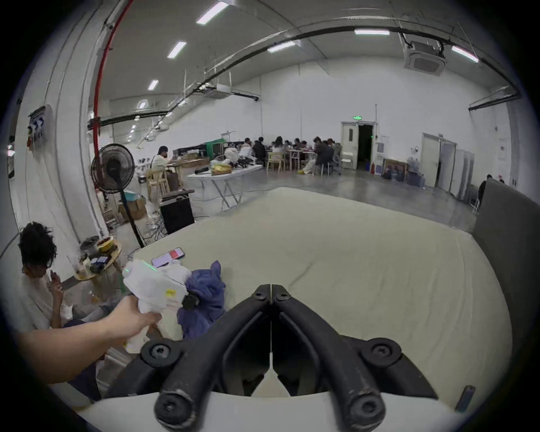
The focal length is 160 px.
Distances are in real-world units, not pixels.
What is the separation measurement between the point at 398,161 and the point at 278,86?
21.601ft

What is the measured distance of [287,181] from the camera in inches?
157.09

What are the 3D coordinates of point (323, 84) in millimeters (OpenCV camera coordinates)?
(2340, -5719, 5149)

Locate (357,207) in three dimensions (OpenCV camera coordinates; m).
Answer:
(0.661, -0.061, 1.101)

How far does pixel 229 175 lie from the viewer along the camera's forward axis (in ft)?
3.637

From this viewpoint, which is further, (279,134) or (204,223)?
(279,134)

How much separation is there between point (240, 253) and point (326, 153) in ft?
14.896

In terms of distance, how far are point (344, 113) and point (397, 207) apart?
16.456 ft

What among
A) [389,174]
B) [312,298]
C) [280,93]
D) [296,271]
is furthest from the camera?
[280,93]

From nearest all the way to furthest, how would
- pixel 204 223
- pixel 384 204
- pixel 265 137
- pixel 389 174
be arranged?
1. pixel 204 223
2. pixel 384 204
3. pixel 389 174
4. pixel 265 137

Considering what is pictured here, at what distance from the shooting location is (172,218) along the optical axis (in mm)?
1600

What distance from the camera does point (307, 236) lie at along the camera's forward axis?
79.1 cm

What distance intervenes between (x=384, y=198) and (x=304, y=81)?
21.303 ft

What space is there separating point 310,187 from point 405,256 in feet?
9.835

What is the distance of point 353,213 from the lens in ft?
3.353

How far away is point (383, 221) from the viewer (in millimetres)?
890

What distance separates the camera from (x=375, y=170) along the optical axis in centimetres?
521.6

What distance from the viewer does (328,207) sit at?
111.9 cm

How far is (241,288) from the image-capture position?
509mm

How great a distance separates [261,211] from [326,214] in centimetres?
44.4

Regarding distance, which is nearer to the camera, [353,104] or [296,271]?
[296,271]

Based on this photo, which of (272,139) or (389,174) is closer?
(389,174)

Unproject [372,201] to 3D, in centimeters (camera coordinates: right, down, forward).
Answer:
(196.7, -27.3, 267.0)
